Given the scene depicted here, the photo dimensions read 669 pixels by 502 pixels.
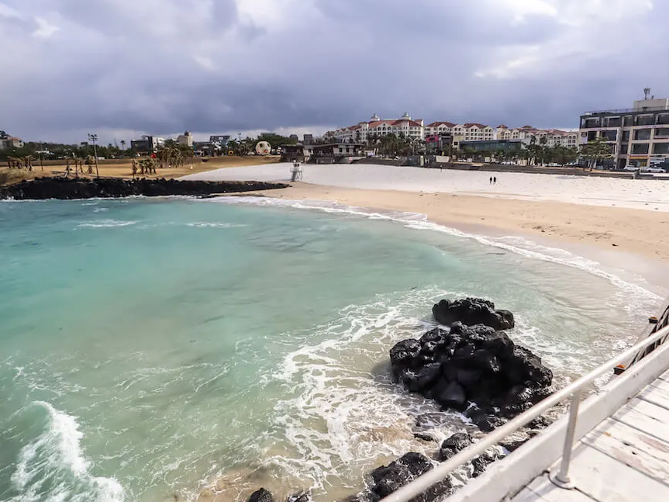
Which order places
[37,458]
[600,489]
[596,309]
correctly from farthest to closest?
[596,309], [37,458], [600,489]

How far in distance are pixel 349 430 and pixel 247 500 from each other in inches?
94.1

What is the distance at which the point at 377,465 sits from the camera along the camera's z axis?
7126 millimetres

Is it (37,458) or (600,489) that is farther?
(37,458)

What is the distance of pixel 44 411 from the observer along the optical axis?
8970 millimetres

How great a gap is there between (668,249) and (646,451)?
21.2m

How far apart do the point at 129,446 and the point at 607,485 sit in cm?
792

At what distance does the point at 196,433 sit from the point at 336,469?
3031 mm

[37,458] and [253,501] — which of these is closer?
[253,501]

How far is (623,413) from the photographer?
14.1ft

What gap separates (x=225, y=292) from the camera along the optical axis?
17026mm

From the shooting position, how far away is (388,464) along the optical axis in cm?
699

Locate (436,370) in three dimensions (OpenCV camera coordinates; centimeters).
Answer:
(232, 273, 935)

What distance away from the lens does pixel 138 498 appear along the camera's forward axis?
22.0 ft

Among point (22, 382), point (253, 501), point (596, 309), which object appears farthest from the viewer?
point (596, 309)

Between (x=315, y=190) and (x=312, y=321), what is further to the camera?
(x=315, y=190)

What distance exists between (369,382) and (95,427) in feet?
19.6

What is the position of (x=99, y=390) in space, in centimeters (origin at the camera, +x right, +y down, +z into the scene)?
(-562, 334, 973)

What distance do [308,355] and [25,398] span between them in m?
6.76

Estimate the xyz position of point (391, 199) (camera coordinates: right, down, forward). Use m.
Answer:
(6.71, -5.96, 47.96)

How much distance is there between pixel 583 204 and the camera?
36.0 metres

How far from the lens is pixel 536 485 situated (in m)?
3.33

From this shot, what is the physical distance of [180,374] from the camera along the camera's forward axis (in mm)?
10408
